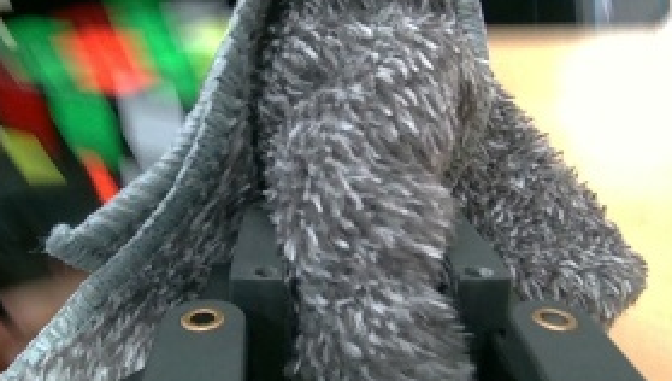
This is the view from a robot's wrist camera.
Prompt: What's the range from the camera to the fuzzy grey cloth located at (374, 157)?
Response: About 8.7 centimetres from the camera.

Prompt: Checking: how far is the surface at (615, 326) from my camera right now?
Response: The surface at (615, 326) sits about 25.1 centimetres away.

Prompt: From the viewpoint of this shot, is the surface at (273, 305) under 10 centimetres away?
Response: yes

